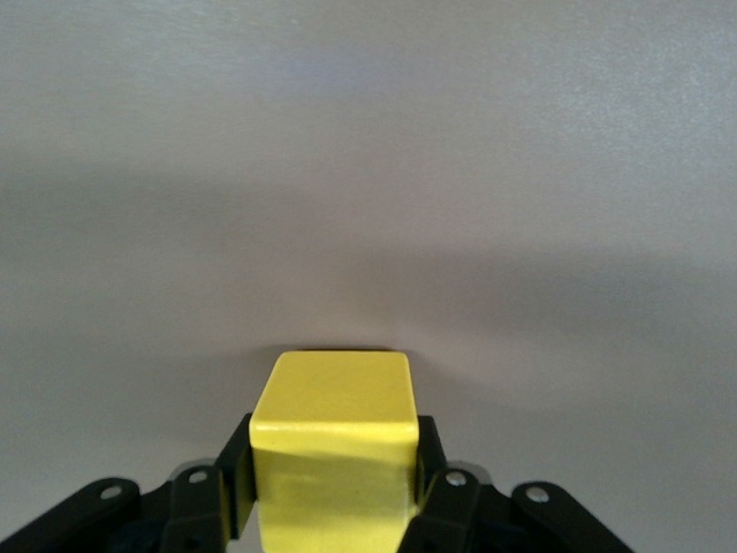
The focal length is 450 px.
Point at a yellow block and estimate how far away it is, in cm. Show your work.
Pixel: (334, 421)
Endpoints: (253, 452), (416, 452)
Span in the image = 416 - 253 = 163 px
Actual span: about 4.9 cm
Distance from the camera = focal length * actual span / span in the image = 450 * 4.9 / 163 = 13.5 cm
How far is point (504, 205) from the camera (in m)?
0.171
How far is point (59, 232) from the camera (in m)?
0.175
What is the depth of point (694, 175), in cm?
16.8
